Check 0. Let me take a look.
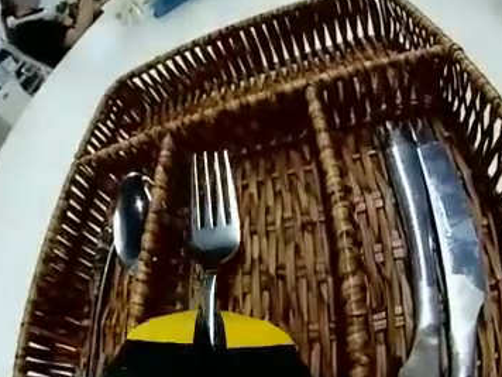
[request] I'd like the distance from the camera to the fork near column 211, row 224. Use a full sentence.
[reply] The photo places the fork near column 211, row 224 at a depth of 141 mm.
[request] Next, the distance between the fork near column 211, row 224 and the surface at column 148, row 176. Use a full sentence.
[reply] Between the fork near column 211, row 224 and the surface at column 148, row 176, the distance is 69 mm.
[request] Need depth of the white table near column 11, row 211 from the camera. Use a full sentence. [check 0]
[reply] Measured from the camera, the white table near column 11, row 211 is 320 mm away.
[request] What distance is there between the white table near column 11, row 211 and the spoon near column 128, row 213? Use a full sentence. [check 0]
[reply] Measured in 3D, the distance from the white table near column 11, row 211 to the spoon near column 128, row 213 is 309 mm.
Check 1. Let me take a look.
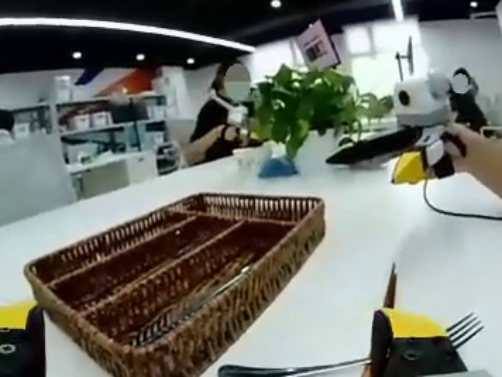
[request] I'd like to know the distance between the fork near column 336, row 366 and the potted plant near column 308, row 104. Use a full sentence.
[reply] The straight-line distance between the fork near column 336, row 366 and the potted plant near column 308, row 104 is 652 mm.
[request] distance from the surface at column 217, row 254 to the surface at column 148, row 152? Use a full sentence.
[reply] distance from the surface at column 217, row 254 to the surface at column 148, row 152 is roughly 2964 mm
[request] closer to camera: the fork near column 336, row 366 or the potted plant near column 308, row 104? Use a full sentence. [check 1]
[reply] Measured from the camera, the closer of the fork near column 336, row 366 and the potted plant near column 308, row 104 is the fork.
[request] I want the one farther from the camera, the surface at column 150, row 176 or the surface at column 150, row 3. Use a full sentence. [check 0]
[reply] Of the two, the surface at column 150, row 176 and the surface at column 150, row 3, the farther is the surface at column 150, row 3.
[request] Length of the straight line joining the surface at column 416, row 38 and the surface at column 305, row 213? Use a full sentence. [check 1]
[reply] The estimated distance from the surface at column 305, row 213 to the surface at column 416, row 38 is 5149 mm.
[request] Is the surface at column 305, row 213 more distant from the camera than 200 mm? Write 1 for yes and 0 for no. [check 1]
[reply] 1
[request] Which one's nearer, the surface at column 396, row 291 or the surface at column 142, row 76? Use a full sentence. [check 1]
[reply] Checking the surface at column 396, row 291 against the surface at column 142, row 76, the one with less depth is the surface at column 396, row 291.
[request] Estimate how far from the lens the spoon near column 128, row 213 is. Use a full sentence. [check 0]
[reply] Looking through the camera, the spoon near column 128, row 213 is about 162 mm away.
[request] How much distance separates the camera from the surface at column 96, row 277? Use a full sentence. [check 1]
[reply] The depth at the surface at column 96, row 277 is 290 mm.
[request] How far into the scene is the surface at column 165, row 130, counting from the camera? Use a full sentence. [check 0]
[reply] From the lens, the surface at column 165, row 130 is about 161 mm away.
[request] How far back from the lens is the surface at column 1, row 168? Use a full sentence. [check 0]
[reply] From where the picture was taken, the surface at column 1, row 168 is about 453 mm away.
